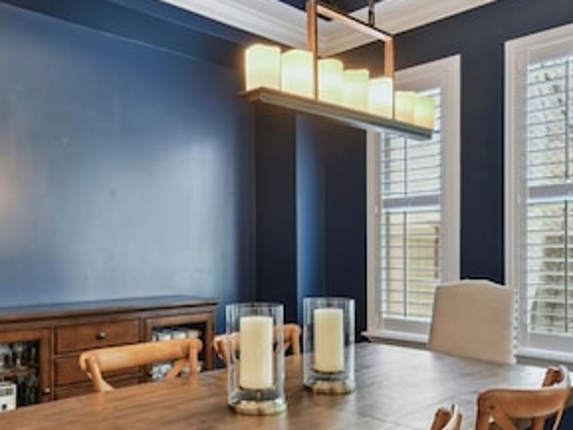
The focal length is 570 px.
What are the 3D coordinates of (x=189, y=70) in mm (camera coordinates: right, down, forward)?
(-722, -1057, 4190)

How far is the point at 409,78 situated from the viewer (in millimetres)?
3988

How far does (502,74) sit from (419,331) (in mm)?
1717

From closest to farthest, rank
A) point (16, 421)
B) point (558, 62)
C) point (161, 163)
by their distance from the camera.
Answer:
1. point (16, 421)
2. point (558, 62)
3. point (161, 163)

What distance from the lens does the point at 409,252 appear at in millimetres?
3972

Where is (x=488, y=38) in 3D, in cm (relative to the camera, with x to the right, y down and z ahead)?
(124, -108, 363)

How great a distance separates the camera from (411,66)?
399cm

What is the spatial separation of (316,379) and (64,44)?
271cm

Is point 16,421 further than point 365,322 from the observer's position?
No

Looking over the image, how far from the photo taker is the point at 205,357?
357 centimetres

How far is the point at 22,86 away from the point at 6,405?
5.93ft

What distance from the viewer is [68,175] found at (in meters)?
3.48

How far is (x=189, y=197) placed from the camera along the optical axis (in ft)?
13.6

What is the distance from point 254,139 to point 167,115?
0.84 metres

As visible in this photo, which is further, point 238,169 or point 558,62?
point 238,169

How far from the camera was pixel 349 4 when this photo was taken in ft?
12.9

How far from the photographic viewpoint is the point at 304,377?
200cm

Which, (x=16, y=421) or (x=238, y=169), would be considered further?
(x=238, y=169)

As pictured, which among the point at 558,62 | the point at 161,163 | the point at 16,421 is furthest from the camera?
the point at 161,163

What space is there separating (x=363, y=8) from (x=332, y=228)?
160cm

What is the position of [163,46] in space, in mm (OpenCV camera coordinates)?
(-856, -1157, 3935)

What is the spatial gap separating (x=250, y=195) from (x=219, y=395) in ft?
9.48

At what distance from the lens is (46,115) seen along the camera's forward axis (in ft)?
11.2
